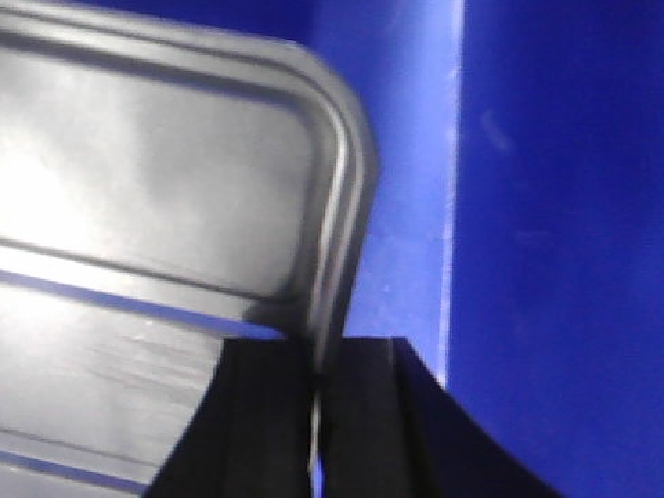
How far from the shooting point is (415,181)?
0.32m

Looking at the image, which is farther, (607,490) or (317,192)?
(607,490)

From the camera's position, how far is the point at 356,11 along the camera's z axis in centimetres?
32.7

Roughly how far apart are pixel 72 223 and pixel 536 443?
135 mm

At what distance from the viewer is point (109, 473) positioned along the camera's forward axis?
14.6 centimetres

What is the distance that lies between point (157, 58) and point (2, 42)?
2.7 cm

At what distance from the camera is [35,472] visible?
6.51 inches

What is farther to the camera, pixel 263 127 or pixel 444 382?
pixel 444 382

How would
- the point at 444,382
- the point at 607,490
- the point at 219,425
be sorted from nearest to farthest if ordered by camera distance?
the point at 219,425 → the point at 607,490 → the point at 444,382

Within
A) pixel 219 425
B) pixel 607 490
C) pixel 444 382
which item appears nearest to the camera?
pixel 219 425

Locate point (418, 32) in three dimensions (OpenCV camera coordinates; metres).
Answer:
(0.042, -0.105, 0.328)

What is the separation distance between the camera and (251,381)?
0.329 ft

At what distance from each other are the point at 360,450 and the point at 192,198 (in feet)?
0.16

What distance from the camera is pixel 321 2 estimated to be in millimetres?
326

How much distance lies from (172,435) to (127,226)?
46mm

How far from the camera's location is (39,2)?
106mm

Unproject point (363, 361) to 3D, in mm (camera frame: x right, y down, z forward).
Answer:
(5, 17, 106)

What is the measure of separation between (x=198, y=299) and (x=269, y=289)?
0.040 ft

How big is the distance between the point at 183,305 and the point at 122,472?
1.93 inches

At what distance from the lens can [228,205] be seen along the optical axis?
11.2 centimetres

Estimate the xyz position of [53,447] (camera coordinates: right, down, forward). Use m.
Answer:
(-0.055, 0.039, 0.136)

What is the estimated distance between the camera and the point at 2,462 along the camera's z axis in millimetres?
182
